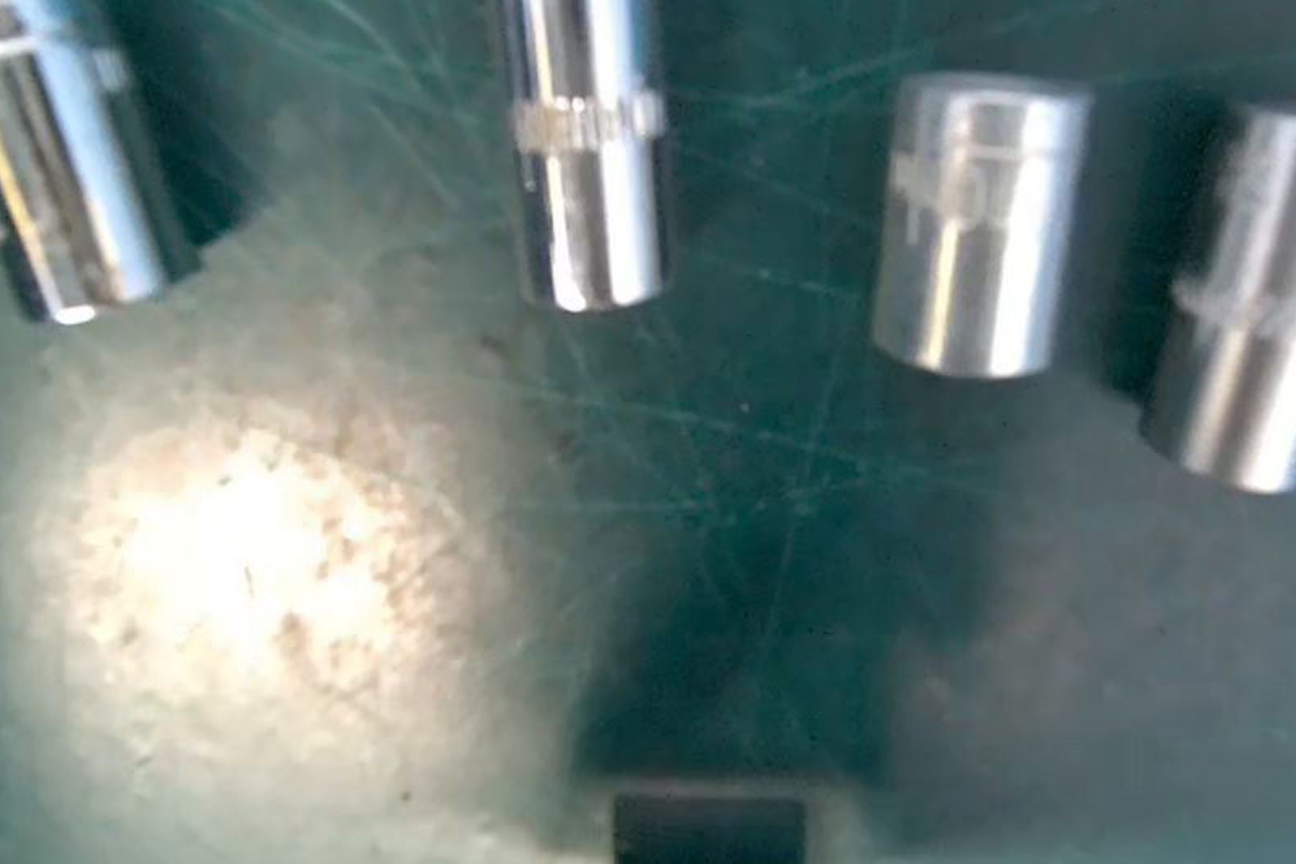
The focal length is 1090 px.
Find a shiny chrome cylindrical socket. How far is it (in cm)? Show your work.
Location: (987, 135)
Edge pixels: (885, 213), (1069, 238)
Size in the image = √((1069 - 885)² + (238 - 213)²) = 186 px
Physical size ≈ 1.3 cm
Distance from the camera = focal length × physical size / size in the image = 1090 × 1.3 / 186 = 7.6 cm
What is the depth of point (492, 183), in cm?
8.6
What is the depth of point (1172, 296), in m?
0.089
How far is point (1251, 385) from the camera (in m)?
0.081
